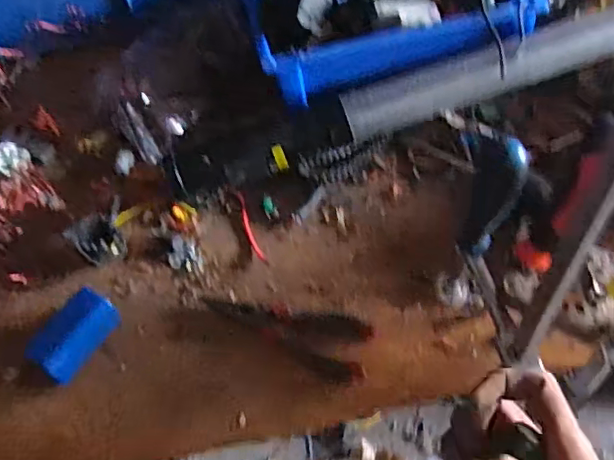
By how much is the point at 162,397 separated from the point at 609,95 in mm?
554

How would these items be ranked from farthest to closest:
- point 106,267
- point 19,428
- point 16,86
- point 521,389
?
point 16,86 → point 106,267 → point 19,428 → point 521,389

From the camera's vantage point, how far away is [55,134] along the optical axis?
2.147 ft

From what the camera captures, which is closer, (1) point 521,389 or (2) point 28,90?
(1) point 521,389

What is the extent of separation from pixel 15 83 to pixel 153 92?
10.05 inches

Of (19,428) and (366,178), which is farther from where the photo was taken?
(366,178)

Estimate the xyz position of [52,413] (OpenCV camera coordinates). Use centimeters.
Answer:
(-20.1, 14.3, 47.7)

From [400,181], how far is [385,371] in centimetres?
19.7

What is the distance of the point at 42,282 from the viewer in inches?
21.44

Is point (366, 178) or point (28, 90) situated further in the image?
point (28, 90)

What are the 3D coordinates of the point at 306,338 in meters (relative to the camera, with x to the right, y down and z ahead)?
(0.000, 0.087, 0.481)

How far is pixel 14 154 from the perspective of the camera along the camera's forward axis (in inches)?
24.52

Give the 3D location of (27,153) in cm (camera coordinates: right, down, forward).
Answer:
(-30.8, -8.7, 63.3)

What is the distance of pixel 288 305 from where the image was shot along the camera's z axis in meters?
0.50

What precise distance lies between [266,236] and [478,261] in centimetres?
20.8

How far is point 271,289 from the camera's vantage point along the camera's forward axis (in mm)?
519

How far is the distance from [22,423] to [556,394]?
397mm

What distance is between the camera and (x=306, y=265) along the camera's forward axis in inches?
21.00

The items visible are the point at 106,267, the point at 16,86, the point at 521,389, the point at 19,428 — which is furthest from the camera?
the point at 16,86

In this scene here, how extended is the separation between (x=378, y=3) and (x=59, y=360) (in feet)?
1.47

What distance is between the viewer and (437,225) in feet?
1.79

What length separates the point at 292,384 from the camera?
47.2 centimetres

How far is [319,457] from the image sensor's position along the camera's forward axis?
1.15m
